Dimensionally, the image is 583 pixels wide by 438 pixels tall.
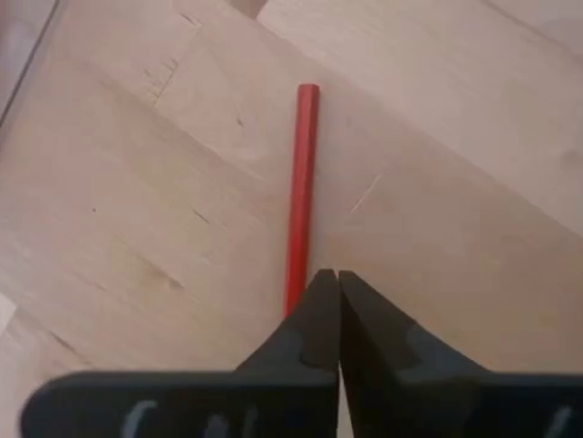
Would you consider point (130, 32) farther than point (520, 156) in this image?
Yes

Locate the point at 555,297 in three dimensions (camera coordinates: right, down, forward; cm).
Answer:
(8.9, 2.6, 12.8)

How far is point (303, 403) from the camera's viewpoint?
0.130 feet

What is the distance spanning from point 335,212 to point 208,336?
67 mm

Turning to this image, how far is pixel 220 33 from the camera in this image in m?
0.14

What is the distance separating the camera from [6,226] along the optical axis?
16.0 centimetres

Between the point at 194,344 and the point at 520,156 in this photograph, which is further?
the point at 194,344

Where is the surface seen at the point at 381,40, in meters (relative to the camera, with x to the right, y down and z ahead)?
(0.031, -0.062, 0.135)

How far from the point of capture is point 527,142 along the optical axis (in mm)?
128

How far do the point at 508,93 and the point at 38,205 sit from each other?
0.18m

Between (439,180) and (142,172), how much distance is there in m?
0.11

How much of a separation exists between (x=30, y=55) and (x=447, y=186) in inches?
6.53

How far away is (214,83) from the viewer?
14.5 centimetres

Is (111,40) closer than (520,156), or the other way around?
(520,156)

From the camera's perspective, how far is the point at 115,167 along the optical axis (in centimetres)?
15.2

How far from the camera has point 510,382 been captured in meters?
0.04

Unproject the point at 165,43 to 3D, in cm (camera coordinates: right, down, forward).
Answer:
(-4.7, -6.5, 14.7)

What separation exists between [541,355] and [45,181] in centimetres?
19.3

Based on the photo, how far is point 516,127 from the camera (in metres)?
0.13

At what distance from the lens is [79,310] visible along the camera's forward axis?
0.16m

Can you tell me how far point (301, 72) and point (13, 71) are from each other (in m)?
0.12
